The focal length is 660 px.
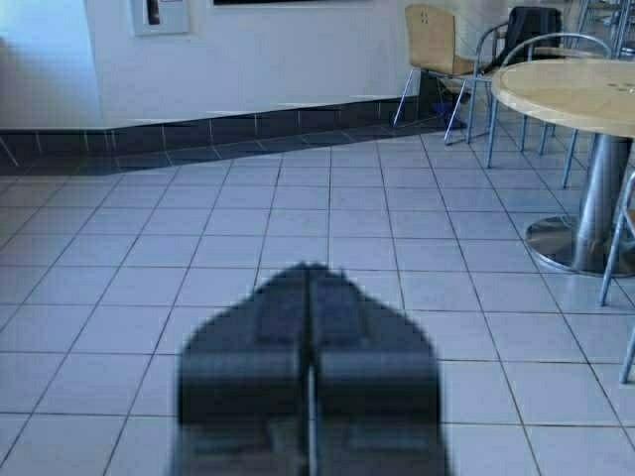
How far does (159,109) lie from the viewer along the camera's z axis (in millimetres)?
3325

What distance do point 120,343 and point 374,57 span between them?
224.9 cm

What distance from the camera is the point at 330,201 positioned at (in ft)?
9.503

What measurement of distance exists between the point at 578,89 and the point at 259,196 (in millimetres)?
1408

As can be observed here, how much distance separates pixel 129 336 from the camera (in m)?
2.026

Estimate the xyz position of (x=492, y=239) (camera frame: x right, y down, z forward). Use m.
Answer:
(0.694, -0.067, 2.574)

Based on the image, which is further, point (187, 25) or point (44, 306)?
point (187, 25)

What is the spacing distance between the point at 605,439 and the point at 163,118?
257.4 cm

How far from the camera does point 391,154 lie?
3.396 metres

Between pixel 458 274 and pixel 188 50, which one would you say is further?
pixel 188 50

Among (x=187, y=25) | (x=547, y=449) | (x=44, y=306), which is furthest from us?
(x=187, y=25)

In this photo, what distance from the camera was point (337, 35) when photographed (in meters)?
3.427

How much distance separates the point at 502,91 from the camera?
2.180 metres

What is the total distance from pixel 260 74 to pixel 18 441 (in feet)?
7.559

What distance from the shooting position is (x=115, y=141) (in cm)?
333.8

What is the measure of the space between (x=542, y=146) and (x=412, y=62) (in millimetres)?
828

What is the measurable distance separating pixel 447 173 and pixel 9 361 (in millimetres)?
2111

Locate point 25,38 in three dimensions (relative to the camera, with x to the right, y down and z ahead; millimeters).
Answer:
(-1346, -1011, 3016)

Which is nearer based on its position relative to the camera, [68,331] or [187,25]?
[68,331]

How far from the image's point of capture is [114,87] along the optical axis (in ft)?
10.542

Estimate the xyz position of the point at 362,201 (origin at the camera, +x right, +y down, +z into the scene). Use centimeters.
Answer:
(20.3, -24.2, 289.3)

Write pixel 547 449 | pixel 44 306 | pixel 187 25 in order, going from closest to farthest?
pixel 547 449, pixel 44 306, pixel 187 25

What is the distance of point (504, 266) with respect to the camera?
2388 mm
